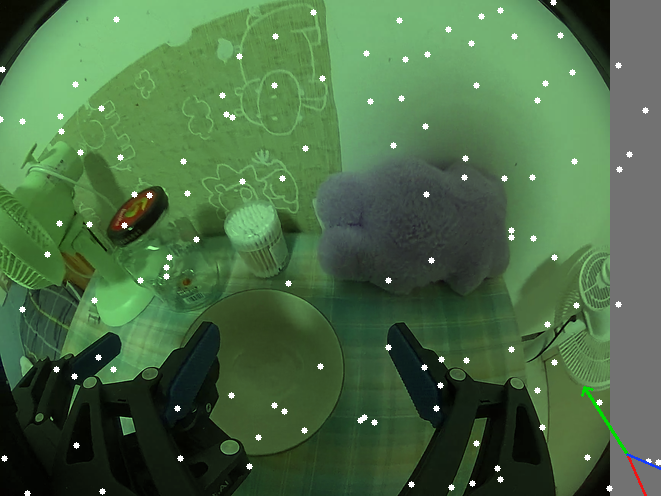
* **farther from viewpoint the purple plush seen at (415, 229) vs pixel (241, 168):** Pixel (241, 168).
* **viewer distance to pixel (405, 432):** 0.15 meters.
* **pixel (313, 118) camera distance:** 0.20 meters.
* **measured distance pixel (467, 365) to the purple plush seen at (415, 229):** 0.15 meters.
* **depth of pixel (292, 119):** 0.20 meters.
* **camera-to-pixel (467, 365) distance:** 0.17 meters.
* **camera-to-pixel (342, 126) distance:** 0.20 meters.
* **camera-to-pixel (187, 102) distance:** 0.19 meters.
